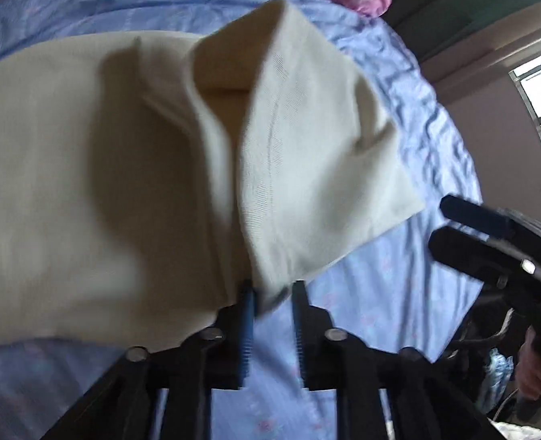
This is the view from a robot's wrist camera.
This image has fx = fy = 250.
Query: Distance, the surface at (356, 138) to the surface at (238, 163)?
Result: 13.8 centimeters
Query: Which one is less deep in the scene, the surface at (147, 110) or the surface at (124, 371)?
Result: The surface at (124, 371)
Query: dist the surface at (464, 95) to the surface at (63, 258)?
Result: 172.8 centimeters
Query: Quick one: how much further out is the surface at (464, 95) than the surface at (356, 138)?
Result: 78.0 centimeters
Query: Report the point-to-point distance between the surface at (346, 23) and the surface at (124, 371).
Result: 59.8 centimeters
Query: I want to know how far the surface at (346, 23) is from the camera.
Result: 38.2 centimeters
